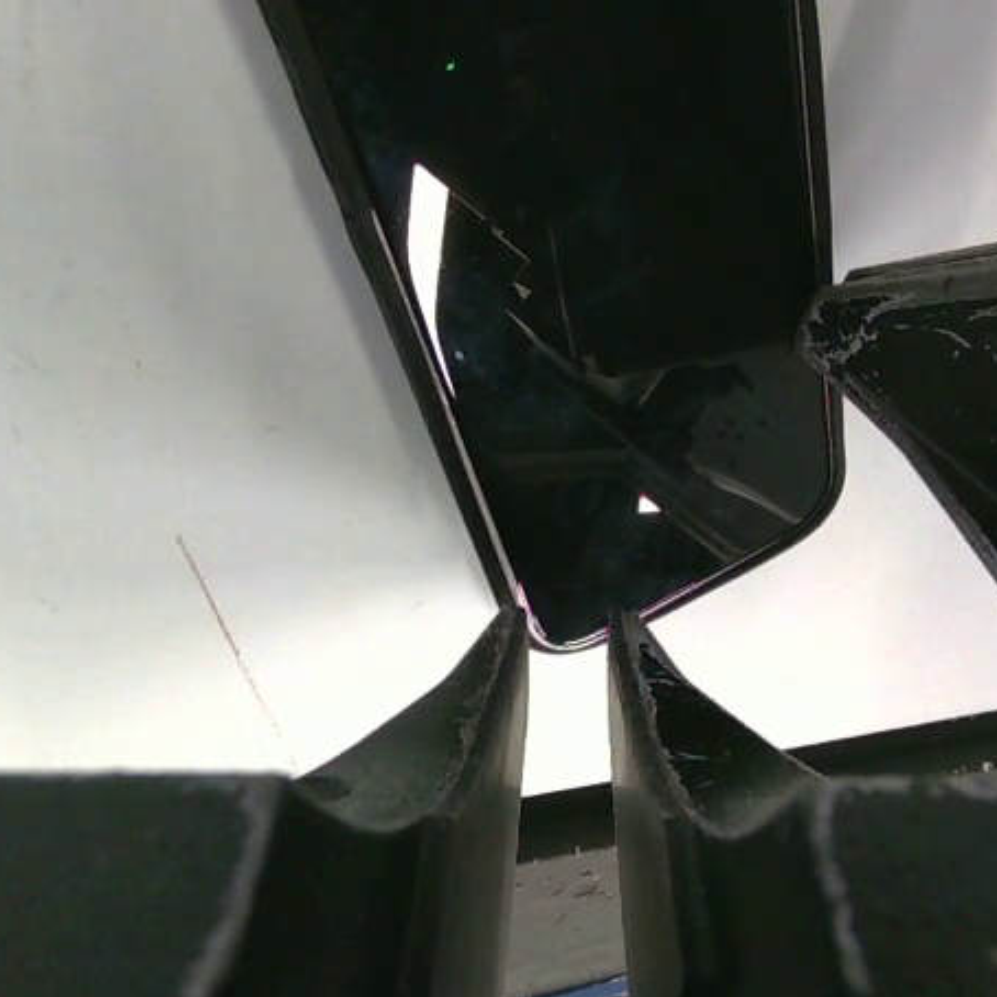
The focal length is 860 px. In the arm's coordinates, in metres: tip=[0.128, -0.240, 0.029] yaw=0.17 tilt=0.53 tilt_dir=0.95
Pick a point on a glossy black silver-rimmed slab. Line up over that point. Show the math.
Glossy black silver-rimmed slab: pixel (580, 187)
Where the gripper would land: (528, 583)
Error right in the picture ≈ 0.008 m
Error up in the picture ≈ 0.070 m
Picture right, in the arm's axes = (cos(yaw), sin(yaw)) = (cos(0.17), sin(0.17)) = (0.986, 0.169)
Picture up, in the arm's axes = (-sin(yaw), cos(yaw)) = (-0.169, 0.986)
Move = error right × picture right + error up × picture up = 0.008 × (0.986, 0.169) + 0.070 × (-0.169, 0.986) = (-0.004, 0.070) m
Goal = tip + move = (0.128, -0.240) + (-0.004, 0.070) = (0.124, -0.170) m
Length of the move = √((-0.004)² + 0.070²) = 0.070 m
Already lined up (within 0.02 m)? 0.070 ≥ 0.02, so no
